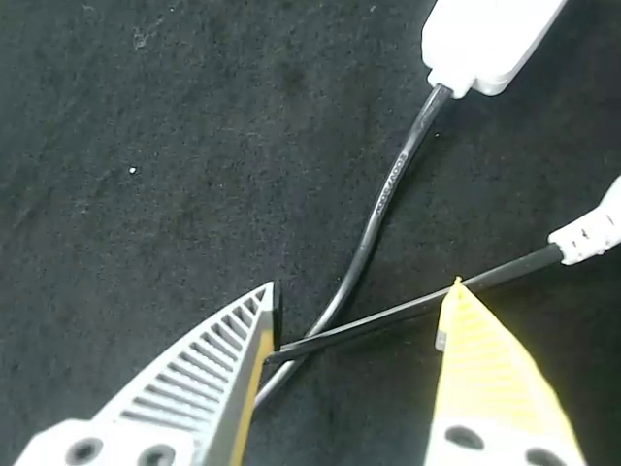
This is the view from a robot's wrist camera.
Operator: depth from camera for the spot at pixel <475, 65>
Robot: 12.3 cm.
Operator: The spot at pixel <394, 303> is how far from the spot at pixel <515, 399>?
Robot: 5.5 cm.
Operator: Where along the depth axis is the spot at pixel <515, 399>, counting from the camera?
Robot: 8.2 cm.
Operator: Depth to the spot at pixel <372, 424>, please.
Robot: 13.3 cm.
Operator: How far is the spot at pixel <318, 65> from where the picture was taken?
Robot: 15.1 cm.
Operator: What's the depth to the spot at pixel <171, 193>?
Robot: 16.0 cm.
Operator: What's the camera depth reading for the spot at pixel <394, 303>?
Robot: 13.6 cm.
